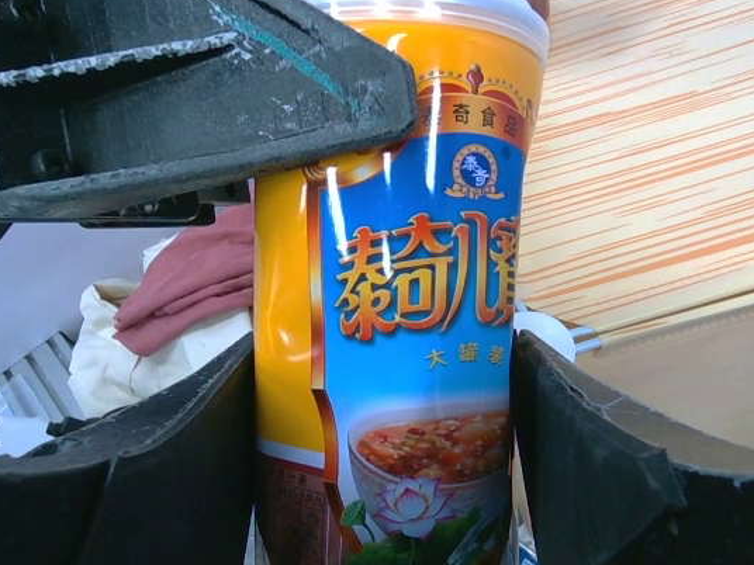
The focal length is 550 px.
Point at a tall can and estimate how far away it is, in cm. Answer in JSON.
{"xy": [388, 248], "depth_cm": 9.8}
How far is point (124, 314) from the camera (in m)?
0.57
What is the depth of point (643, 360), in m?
0.23
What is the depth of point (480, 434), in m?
0.10
